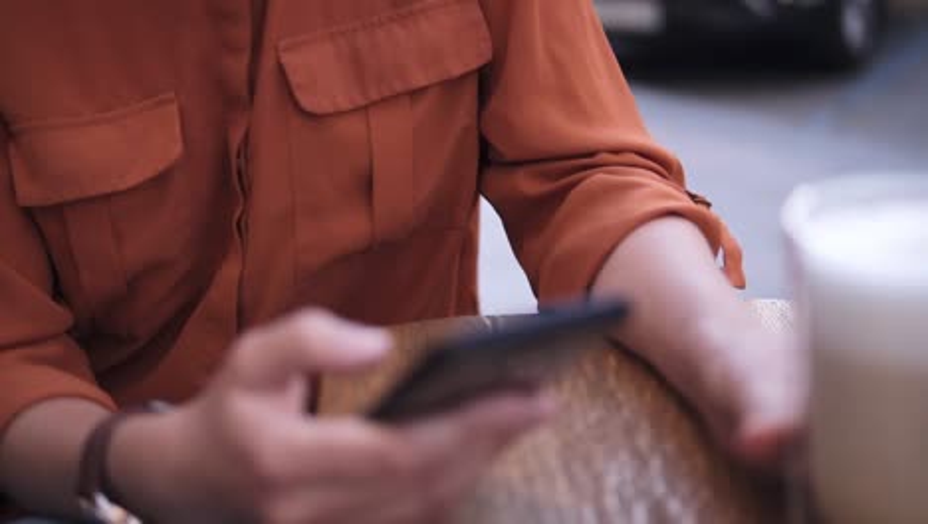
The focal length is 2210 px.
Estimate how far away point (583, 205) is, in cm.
138.3
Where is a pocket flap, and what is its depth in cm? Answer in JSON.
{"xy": [94, 153], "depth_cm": 137.1}
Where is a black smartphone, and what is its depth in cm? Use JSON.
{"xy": [498, 360], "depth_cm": 95.3}
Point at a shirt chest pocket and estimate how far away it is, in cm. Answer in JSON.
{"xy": [94, 195], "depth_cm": 137.5}
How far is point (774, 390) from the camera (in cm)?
109.5
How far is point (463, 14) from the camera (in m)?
1.447
